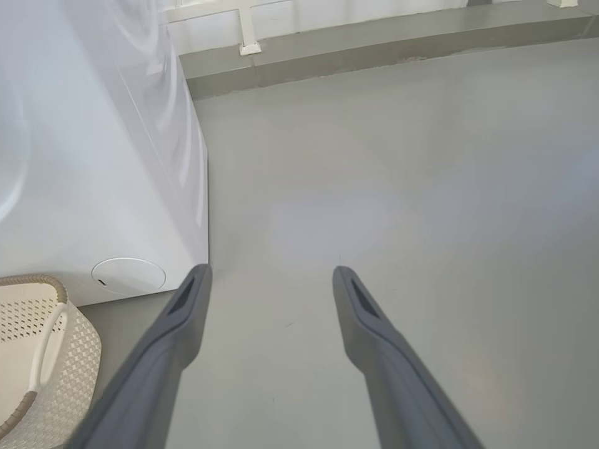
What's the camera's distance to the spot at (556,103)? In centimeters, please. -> Estimated at 77.4 centimeters.
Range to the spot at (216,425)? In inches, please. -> Roughly 14.2 inches from the viewpoint.
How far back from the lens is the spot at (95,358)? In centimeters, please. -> Roughly 39.9 centimeters.
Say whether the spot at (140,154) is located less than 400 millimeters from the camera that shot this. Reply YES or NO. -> YES.
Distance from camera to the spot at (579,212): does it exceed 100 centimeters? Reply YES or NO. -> NO.
